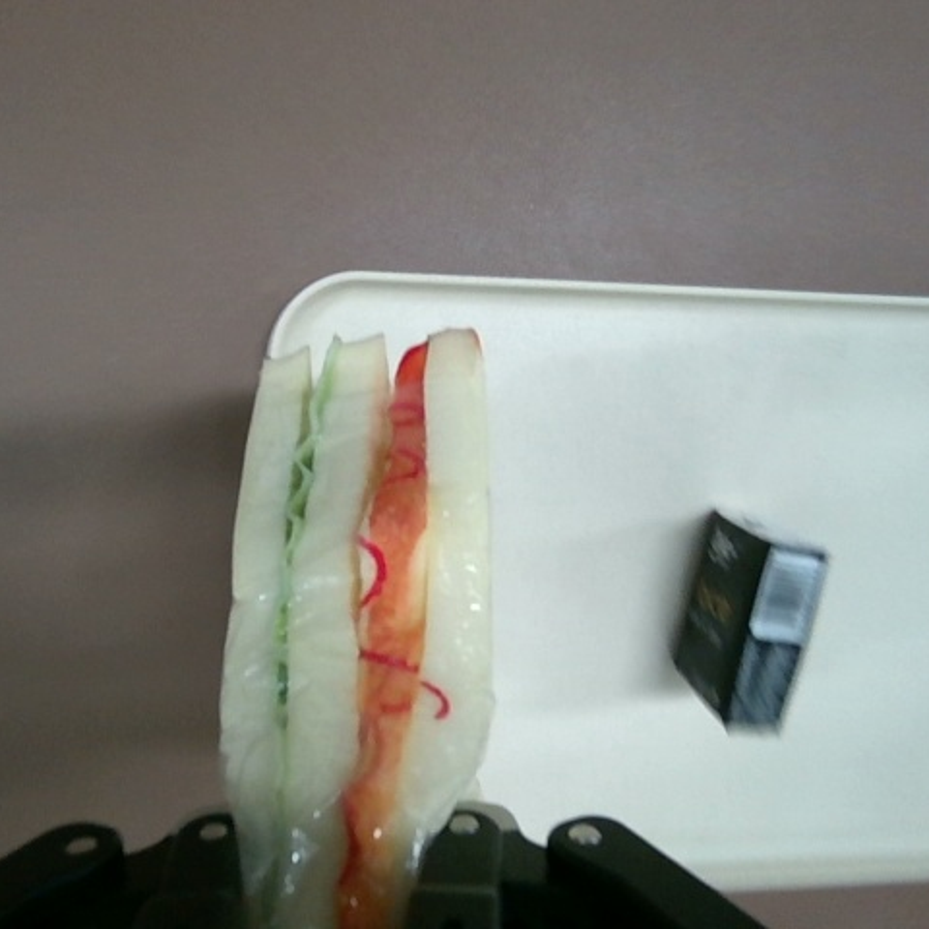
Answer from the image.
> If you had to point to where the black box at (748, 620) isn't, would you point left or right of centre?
Left.
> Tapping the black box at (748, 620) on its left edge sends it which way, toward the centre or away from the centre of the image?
Away from the centre.
